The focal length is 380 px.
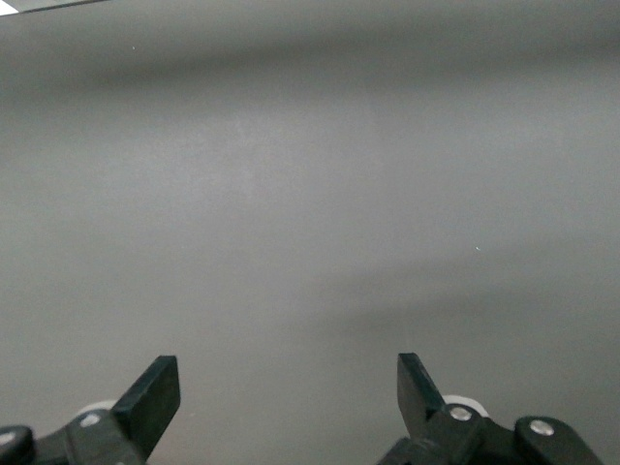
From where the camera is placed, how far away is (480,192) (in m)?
0.60

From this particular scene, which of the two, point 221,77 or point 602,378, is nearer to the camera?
point 221,77

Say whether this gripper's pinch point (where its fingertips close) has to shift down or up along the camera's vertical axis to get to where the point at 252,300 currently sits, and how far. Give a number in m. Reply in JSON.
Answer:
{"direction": "down", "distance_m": 0.042}

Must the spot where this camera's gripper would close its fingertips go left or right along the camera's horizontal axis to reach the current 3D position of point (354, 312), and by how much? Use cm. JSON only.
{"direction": "right", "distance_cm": 7.8}

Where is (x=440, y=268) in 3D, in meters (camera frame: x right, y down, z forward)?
(0.208, 0.052, 0.612)

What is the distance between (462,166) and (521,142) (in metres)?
0.10

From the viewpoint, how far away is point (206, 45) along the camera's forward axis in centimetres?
56.6

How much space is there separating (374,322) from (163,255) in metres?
0.36

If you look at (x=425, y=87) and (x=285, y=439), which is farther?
(x=285, y=439)

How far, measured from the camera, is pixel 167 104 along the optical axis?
0.57 meters

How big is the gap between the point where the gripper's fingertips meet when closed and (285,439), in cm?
55.3

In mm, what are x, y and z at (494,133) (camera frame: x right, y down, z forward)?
(287, -164, 590)

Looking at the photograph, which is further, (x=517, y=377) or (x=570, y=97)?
(x=517, y=377)

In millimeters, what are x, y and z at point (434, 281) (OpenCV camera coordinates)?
(199, 73, 614)

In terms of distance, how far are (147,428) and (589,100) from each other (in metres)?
0.73

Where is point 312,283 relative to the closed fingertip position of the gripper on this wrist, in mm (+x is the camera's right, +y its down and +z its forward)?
(9, 13, 445)

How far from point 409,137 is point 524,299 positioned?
332 mm

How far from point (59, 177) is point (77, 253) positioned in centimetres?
12.1

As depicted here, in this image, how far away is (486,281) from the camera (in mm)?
616

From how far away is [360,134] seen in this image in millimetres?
586

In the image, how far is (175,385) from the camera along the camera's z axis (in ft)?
0.51

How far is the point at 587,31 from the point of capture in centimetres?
57.6

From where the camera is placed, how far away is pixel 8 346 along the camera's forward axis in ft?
1.99

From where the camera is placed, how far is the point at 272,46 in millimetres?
568

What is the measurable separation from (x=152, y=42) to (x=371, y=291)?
51.4cm
